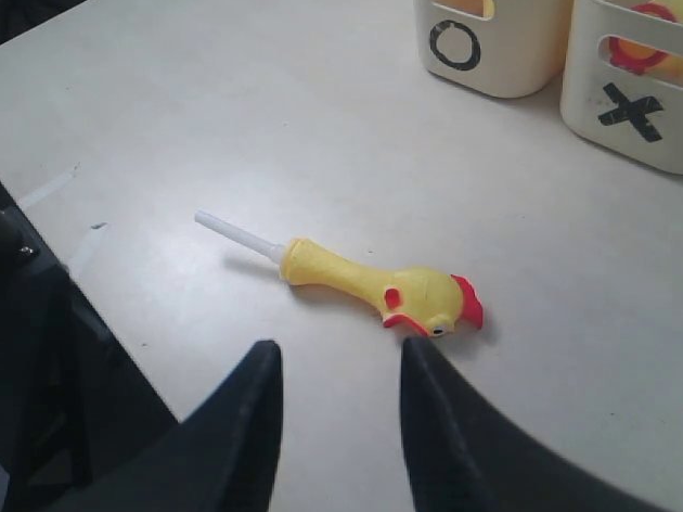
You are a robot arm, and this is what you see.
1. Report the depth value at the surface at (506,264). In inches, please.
approximately 17.5 in
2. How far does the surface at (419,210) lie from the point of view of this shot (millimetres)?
approximately 492 mm
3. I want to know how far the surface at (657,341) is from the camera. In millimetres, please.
approximately 388 mm
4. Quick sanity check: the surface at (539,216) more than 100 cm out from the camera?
no
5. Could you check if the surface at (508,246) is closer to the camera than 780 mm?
yes
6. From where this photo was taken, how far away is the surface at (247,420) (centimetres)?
approximately 8.4 cm
